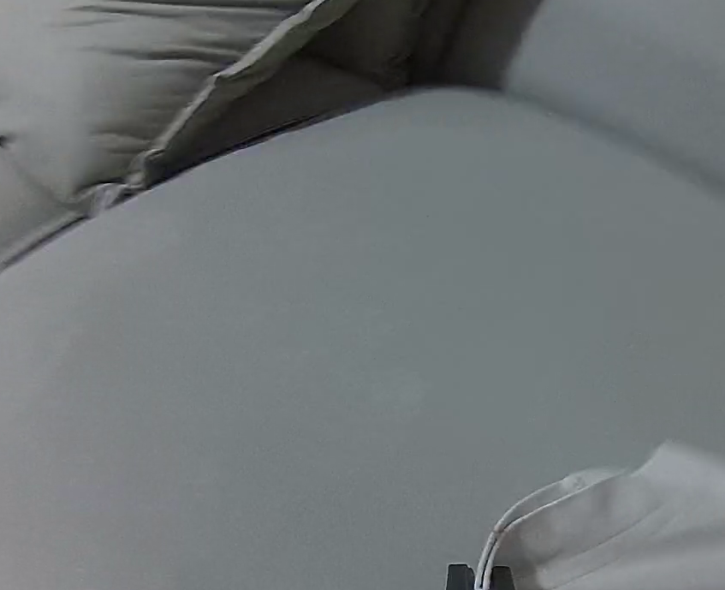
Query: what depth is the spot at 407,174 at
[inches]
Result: roughly 14.2 in
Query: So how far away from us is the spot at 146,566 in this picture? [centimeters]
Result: roughly 17.0 cm
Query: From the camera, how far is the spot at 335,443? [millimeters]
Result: roughly 208 mm
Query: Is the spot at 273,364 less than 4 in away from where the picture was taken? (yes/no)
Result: no
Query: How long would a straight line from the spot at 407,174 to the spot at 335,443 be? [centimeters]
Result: roughly 19.5 cm
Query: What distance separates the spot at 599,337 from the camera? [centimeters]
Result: roughly 25.7 cm
